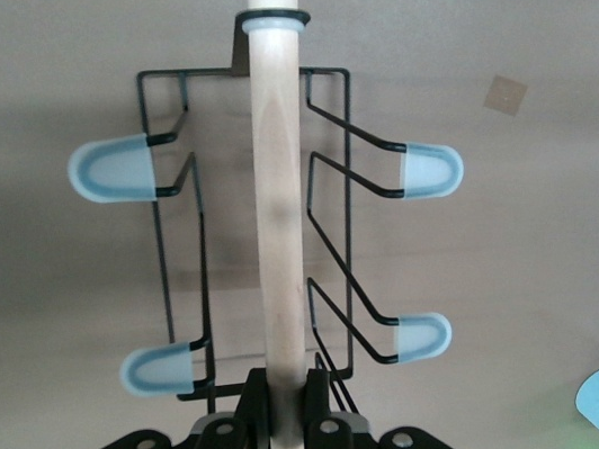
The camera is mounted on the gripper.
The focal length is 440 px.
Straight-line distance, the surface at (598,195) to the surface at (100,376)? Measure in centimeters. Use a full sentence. Measured in 3D, the distance from the surface at (598,195) to the surface at (100,376) is 45.8cm.
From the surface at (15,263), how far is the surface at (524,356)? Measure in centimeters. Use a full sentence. The estimated distance from the surface at (524,356) to the surface at (15,263) is 46.3cm.
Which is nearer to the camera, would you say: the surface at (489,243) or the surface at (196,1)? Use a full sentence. Between the surface at (196,1) and the surface at (489,243), the nearer to the camera turns out to be the surface at (196,1).
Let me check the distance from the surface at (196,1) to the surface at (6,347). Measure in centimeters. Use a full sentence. The Euclidean distance from the surface at (196,1) to the surface at (6,347) measures 30.1cm.
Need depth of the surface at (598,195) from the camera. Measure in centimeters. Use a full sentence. The estimated depth of the surface at (598,195) from the camera is 37.0cm.
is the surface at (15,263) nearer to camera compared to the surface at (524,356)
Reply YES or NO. YES
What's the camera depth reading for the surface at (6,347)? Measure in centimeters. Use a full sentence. The range from the camera to the surface at (6,347) is 35.2cm.
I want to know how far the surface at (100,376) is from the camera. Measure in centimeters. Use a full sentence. From where the picture was taken, the surface at (100,376) is about 37.4cm away.
